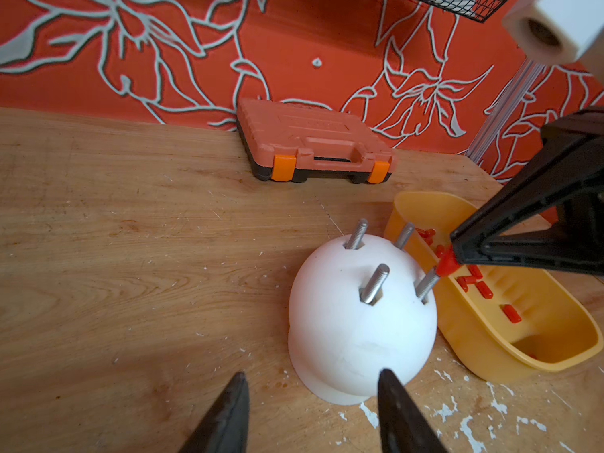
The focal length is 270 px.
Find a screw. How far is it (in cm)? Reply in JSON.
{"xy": [368, 292], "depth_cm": 16.7}
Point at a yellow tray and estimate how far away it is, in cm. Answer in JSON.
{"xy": [505, 351], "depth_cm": 24.0}
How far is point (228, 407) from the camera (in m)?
0.076
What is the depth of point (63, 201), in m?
0.298
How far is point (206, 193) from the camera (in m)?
0.369
